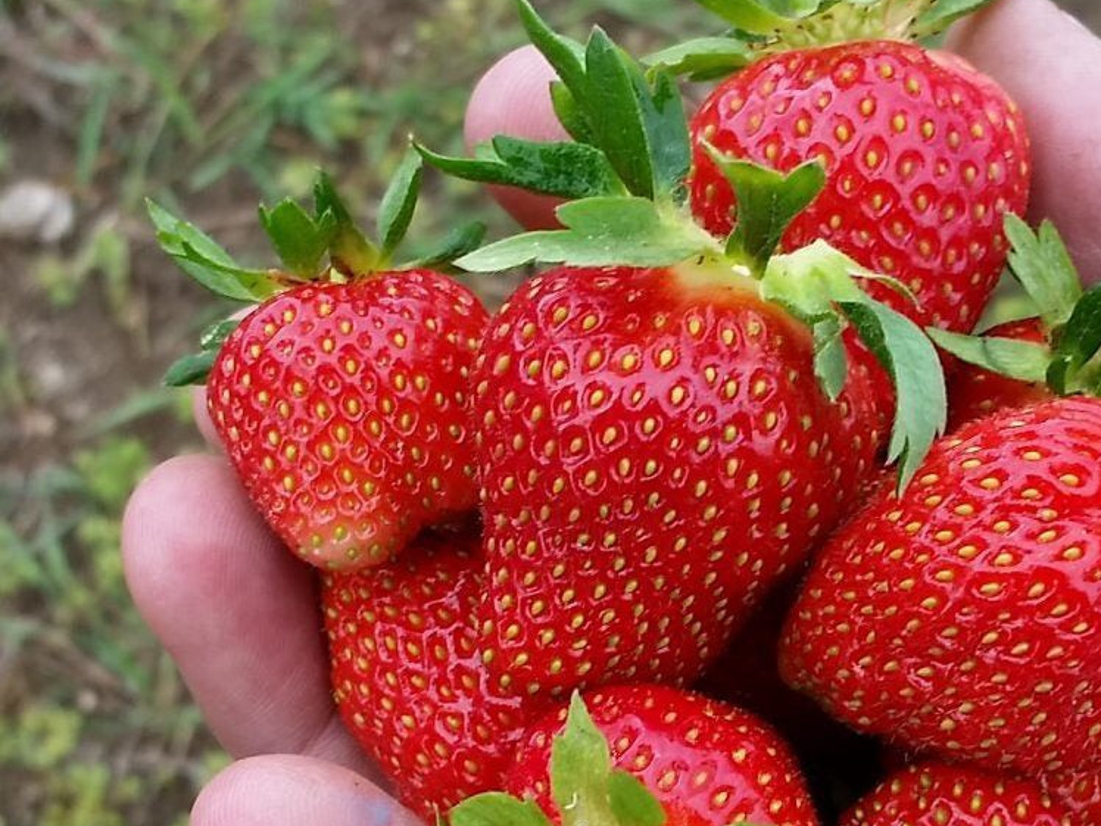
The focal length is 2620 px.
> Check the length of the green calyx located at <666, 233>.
Approx. 5 cm.
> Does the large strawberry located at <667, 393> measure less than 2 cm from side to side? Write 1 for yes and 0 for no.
0
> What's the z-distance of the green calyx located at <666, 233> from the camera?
Approx. 22 cm.
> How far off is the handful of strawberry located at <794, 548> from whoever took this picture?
Approx. 24 cm.
